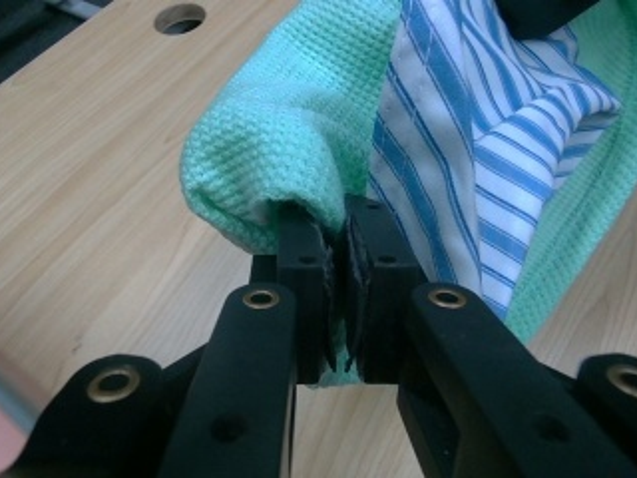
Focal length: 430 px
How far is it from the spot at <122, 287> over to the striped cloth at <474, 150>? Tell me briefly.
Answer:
Straight line: 8.8 inches.
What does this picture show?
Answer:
A black gripper is holding or touching a mint-green textured cloth, with a blue and white striped cloth beside it, above a light tabletop.
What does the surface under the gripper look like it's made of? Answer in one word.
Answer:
Wood
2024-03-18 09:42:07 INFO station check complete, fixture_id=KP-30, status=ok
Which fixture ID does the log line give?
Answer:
KP-30
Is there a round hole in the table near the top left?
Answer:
Yes, there is one.
